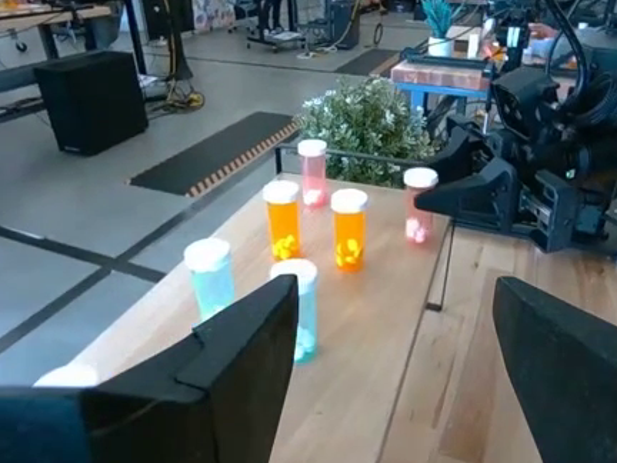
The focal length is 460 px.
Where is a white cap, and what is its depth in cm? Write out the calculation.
Position in the image: (206, 256)
Opposite edges: (184, 255), (230, 255)
Size in the image = 230 − 184 = 46 px
Physical size ≈ 2.7 cm
Depth = focal length × physical size ÷ size in the image = 460 × 2.7 ÷ 46 = 27.0 cm
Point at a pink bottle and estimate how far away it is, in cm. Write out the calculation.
Position in the image: (310, 149)
Opposite edges: (312, 140), (312, 206)
Size in the image = 206 − 140 = 66 px
Physical size ≈ 6.4 cm
Depth = focal length × physical size ÷ size in the image = 460 × 6.4 ÷ 66 = 44.6 cm
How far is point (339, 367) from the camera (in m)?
0.28
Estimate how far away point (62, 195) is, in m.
2.56
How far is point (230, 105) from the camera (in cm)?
399.0
